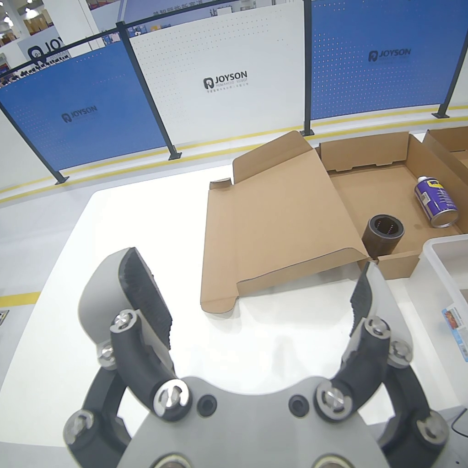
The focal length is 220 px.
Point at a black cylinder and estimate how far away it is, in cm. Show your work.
Pixel: (383, 232)
Edge pixels: (366, 227), (395, 245)
Span in the image = sqrt((395 - 366)^2 + (245 - 227)^2) = 34 px
Real span: about 4.9 cm
Distance = focal length * real span / span in the image = 220 * 4.9 / 34 = 31.7 cm
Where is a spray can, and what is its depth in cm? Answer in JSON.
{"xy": [440, 210], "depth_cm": 36.1}
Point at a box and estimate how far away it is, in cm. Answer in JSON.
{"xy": [467, 282], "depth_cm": 32.0}
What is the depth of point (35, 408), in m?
0.299
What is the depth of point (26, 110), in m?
1.984
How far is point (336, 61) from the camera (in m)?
1.846
